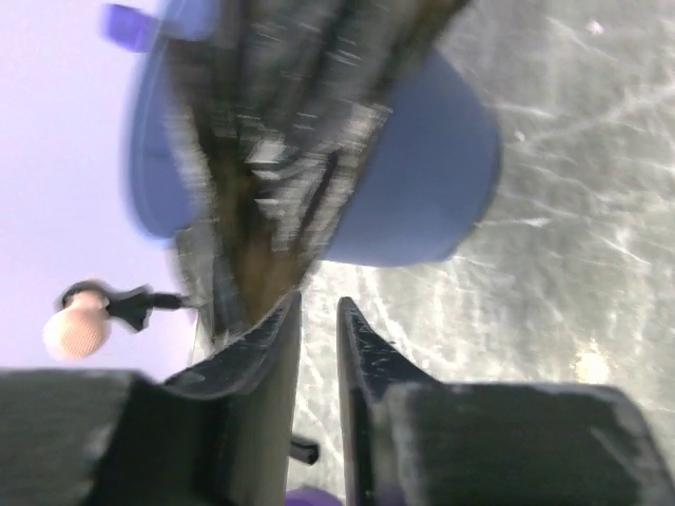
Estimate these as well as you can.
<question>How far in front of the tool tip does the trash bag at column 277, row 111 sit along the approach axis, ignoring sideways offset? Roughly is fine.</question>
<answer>9 cm</answer>
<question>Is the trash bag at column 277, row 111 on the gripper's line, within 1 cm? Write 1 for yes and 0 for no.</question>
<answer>0</answer>
